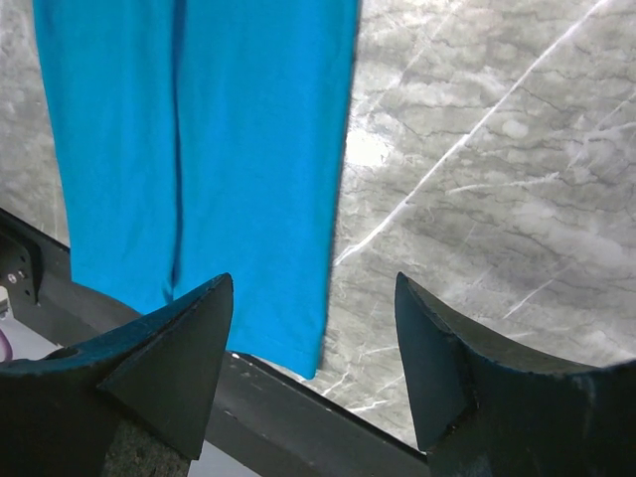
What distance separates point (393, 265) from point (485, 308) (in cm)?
5.2

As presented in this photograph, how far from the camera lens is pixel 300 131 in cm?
20.2

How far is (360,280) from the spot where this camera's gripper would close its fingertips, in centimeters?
7.9

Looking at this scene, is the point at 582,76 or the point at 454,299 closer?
the point at 582,76

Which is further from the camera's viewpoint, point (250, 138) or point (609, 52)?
point (250, 138)

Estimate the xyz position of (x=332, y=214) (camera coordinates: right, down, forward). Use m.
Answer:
(0.004, -0.012, 0.213)

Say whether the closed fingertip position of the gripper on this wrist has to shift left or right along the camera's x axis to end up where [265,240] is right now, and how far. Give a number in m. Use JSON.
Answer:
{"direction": "left", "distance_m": 0.031}

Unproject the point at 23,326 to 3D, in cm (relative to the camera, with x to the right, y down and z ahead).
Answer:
(-32.2, 9.6, 41.1)

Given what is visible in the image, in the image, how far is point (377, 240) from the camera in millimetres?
210

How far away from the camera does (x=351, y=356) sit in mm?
248

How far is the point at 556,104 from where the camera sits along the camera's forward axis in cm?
15.6

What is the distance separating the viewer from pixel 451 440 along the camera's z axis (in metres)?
0.081

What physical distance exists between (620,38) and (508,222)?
3.13 inches

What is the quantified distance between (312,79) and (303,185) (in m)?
0.054

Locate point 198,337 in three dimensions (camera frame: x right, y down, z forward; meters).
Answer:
(-0.036, 0.029, 0.111)

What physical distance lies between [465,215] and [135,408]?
0.158 meters

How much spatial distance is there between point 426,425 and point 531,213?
0.115m

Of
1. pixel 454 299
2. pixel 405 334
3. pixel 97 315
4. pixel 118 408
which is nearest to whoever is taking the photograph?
pixel 118 408

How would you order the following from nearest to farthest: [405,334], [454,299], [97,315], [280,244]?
[405,334], [454,299], [280,244], [97,315]

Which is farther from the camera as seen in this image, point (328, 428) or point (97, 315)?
point (97, 315)

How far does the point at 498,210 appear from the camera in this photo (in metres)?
0.179

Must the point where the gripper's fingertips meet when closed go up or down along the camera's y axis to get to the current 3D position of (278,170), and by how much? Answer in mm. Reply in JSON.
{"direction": "up", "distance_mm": 55}

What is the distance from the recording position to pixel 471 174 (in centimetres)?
17.8

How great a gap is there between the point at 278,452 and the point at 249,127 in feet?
0.830

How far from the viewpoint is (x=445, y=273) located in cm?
20.1

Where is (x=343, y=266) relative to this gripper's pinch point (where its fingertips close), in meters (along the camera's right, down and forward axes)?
(0.015, -0.001, 0.076)

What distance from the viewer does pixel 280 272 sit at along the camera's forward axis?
0.241 metres
